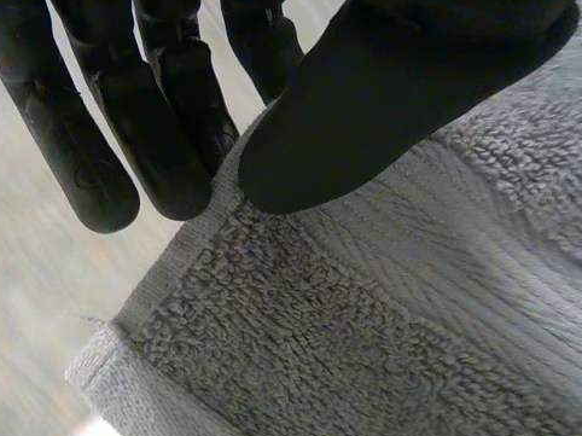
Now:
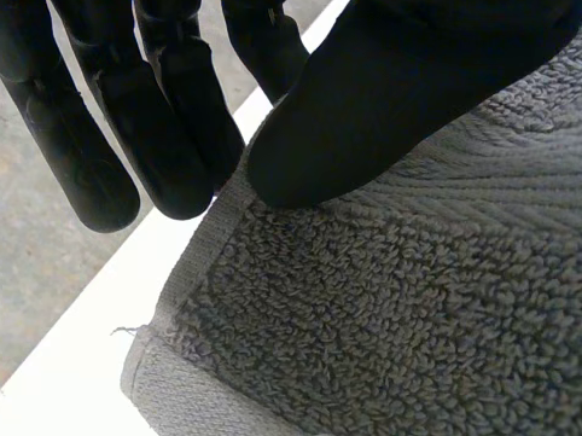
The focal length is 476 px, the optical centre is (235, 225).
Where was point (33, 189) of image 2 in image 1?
[125, 279]
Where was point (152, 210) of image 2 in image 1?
hidden
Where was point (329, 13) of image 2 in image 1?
hidden
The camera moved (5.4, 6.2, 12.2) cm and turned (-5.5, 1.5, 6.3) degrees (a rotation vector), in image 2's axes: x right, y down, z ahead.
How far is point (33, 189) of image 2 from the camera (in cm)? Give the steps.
Match in image 1: (125, 279)
Lens distortion: small
Corrected for the turn = (125, 279) rotated by (5.5, -1.5, -6.3) degrees = (117, 246)
Disparity in x = 117 − 33 = 84 px
Pixels from centre = 117 − 235 = -118 px
Depth = (focal length × move right − pixels from centre × move ahead) / disparity = (476 × 5.4 − (-118) × 12.2) / 84 = (2570.4 − (-1439.6)) / 84 = 4010 / 84 = 47.7 cm
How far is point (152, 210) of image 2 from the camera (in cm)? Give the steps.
Match in image 1: hidden, so can't triangulate
Estimated depth ≈ 51.0 cm
